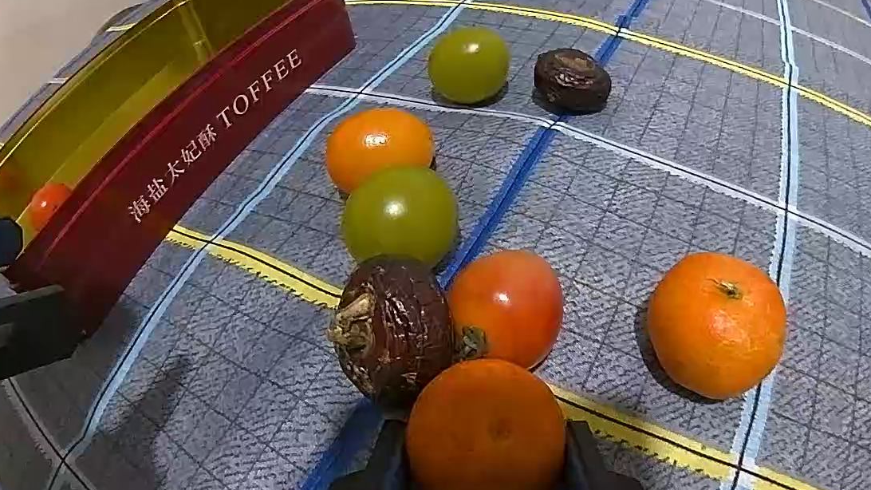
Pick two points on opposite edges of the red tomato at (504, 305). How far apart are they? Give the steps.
Real size ≈ 3.1 cm
Edges: (448, 294), (562, 318)
Apparent size = √((562 - 448)² + (318 - 294)²) = 116 px
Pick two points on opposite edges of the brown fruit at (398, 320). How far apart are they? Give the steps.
Real size ≈ 3.4 cm
Edges: (346, 374), (437, 281)
Apparent size = √((437 - 346)² + (374 - 281)²) = 130 px
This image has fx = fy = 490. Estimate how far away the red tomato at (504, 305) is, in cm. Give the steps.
Distance from the camera = focal length × real size / apparent size = 490 × 3.1 / 116 = 13.1 cm
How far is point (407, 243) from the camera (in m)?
0.139
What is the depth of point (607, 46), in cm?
23.7
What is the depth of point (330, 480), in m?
0.126
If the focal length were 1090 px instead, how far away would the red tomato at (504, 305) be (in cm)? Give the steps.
Distance from the camera = focal length × real size / apparent size = 1090 × 3.1 / 116 = 29.1 cm
